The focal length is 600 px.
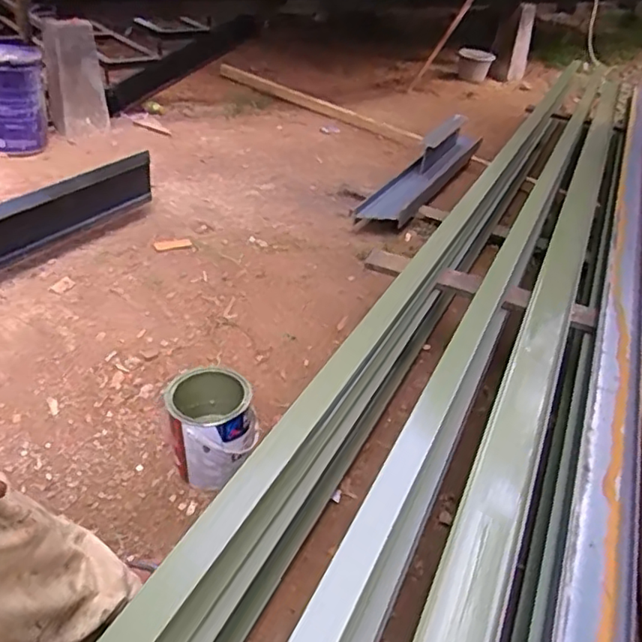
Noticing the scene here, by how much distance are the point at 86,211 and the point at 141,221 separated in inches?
7.72

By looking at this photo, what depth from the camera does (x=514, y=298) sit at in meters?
1.568

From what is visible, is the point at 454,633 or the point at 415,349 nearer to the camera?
the point at 454,633

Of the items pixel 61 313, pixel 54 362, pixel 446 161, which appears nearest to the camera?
pixel 54 362

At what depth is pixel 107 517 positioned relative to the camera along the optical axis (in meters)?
1.152

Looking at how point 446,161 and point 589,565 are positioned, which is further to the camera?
point 446,161

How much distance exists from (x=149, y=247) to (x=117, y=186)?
24.6 centimetres

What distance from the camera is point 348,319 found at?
178.1 cm

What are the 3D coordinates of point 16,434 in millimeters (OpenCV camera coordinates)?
(-655, 245, 1288)

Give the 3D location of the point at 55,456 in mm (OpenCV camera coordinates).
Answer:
(-557, 283, 1253)

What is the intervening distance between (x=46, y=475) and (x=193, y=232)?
42.39 inches

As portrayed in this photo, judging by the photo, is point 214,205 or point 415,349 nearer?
point 415,349

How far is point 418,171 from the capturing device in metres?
2.653

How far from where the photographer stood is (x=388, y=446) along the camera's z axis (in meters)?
1.406

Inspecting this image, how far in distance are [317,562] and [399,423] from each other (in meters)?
0.443

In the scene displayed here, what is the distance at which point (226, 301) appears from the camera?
5.818ft

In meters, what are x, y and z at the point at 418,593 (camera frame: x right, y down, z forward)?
(0.179, 0.499, 1.094)

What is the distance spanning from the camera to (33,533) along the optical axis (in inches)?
28.70

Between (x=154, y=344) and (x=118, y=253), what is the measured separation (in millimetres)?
505

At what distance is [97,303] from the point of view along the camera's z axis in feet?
5.649

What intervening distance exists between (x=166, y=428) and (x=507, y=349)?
888 millimetres

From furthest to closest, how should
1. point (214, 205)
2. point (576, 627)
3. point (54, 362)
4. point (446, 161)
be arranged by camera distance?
point (446, 161), point (214, 205), point (54, 362), point (576, 627)

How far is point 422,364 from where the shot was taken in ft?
5.446
